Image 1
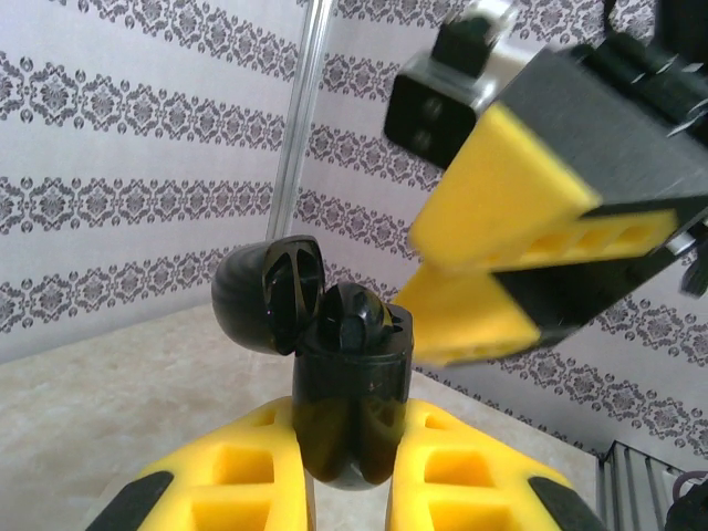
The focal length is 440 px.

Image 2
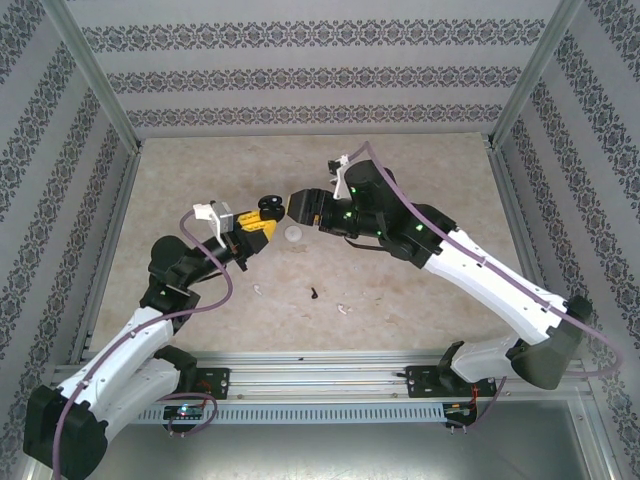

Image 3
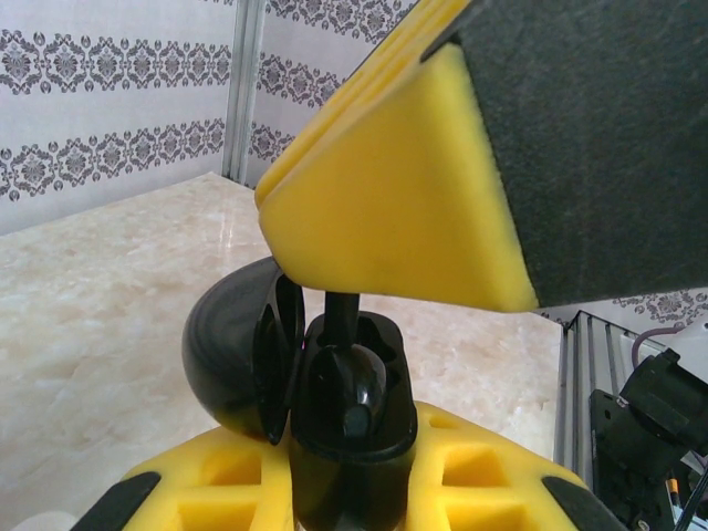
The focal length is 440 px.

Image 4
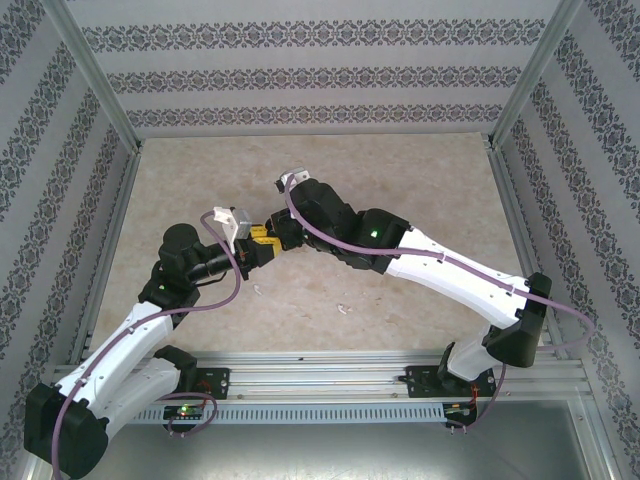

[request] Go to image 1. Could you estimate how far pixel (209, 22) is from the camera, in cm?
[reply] 66.3
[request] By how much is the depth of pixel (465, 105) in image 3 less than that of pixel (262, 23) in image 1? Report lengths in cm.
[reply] 70.5
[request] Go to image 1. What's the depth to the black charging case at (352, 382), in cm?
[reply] 6.7
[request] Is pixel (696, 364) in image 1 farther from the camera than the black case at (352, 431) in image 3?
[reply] yes
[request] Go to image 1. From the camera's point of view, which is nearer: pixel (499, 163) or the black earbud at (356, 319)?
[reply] black earbud at (356, 319)
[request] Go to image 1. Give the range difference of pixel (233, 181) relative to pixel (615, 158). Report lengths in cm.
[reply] 72.3
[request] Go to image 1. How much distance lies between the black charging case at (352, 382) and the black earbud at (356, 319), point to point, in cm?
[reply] 1.2
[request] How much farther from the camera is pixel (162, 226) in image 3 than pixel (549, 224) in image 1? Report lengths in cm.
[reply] 56.8
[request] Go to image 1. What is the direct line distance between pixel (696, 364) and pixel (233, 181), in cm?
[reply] 81.2
